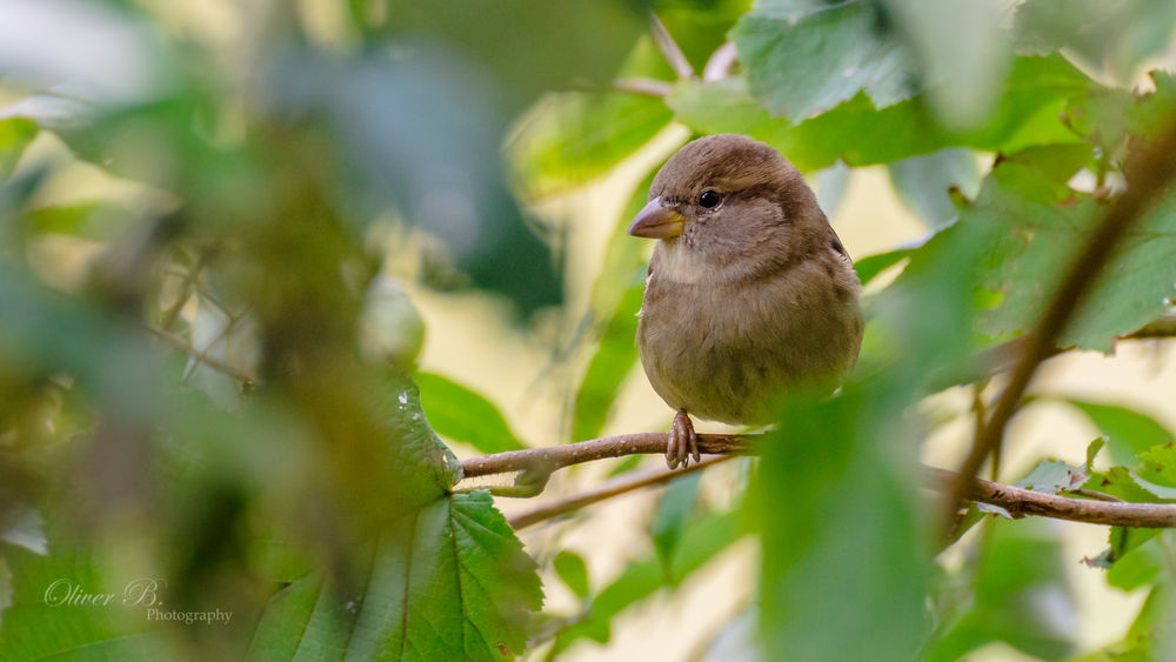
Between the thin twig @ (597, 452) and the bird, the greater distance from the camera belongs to the bird.
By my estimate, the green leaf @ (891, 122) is 494 mm from the camera.
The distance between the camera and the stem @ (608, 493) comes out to 552 mm.
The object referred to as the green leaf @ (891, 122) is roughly 122 mm long.
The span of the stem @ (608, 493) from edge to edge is 5 mm.
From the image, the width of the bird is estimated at 77 mm.
